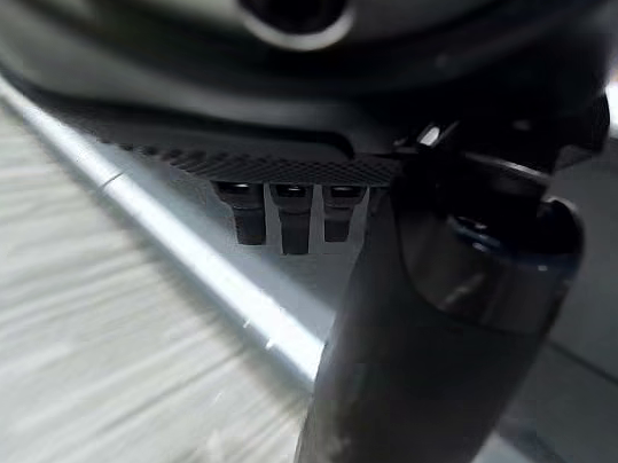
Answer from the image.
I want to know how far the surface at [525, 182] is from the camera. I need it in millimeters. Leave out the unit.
59
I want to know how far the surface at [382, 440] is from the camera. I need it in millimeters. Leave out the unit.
74
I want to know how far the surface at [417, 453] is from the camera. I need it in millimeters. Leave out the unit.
72
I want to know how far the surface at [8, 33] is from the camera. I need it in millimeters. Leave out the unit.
45
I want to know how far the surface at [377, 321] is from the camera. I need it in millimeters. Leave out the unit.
69
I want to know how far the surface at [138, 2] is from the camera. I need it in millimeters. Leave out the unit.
44
